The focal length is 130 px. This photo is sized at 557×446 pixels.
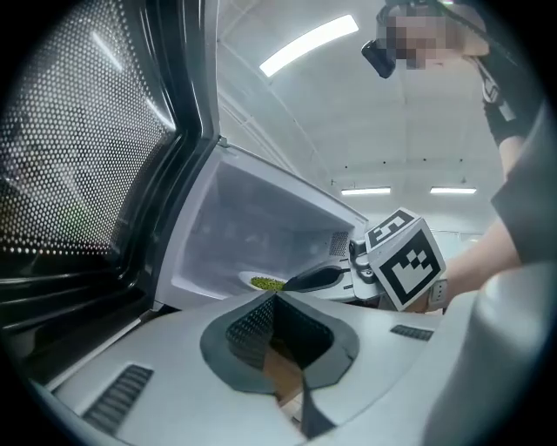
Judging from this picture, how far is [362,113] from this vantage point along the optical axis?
6.183 ft

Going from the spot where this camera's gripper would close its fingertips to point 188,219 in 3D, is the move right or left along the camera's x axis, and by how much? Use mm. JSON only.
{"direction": "left", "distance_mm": 118}

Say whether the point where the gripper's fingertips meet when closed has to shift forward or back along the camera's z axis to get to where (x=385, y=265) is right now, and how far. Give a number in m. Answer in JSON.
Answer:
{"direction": "back", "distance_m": 0.020}

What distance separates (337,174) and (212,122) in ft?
13.827

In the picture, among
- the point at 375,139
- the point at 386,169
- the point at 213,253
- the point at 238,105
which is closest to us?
the point at 213,253

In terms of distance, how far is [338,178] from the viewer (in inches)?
146.23

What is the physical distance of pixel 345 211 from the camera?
24.7 cm

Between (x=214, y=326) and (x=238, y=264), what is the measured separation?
389mm

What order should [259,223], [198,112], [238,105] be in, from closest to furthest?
[198,112]
[259,223]
[238,105]

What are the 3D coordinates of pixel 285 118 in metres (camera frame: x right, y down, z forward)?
(0.124, -2.084, 2.208)

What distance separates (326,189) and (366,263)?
14.328 feet

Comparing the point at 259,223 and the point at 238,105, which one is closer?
the point at 259,223

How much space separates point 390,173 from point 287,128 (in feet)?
9.369

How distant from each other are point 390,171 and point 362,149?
985mm

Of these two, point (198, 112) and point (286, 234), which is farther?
point (286, 234)

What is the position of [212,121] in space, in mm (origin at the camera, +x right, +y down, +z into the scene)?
(-73, -113, 116)

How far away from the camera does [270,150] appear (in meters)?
2.385

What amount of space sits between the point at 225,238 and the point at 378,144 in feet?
12.015

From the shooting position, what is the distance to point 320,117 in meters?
2.282

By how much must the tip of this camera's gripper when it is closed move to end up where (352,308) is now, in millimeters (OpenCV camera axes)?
(34, -4, -49)

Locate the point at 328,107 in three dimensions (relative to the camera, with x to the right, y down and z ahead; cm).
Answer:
(99.2, -229.9, 203.1)

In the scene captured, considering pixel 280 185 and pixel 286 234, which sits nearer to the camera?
pixel 280 185

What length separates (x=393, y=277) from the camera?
86mm

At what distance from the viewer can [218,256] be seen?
39.0cm

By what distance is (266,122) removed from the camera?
2258 mm

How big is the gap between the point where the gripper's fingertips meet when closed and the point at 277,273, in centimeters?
36.8

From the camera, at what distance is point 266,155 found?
2578 millimetres
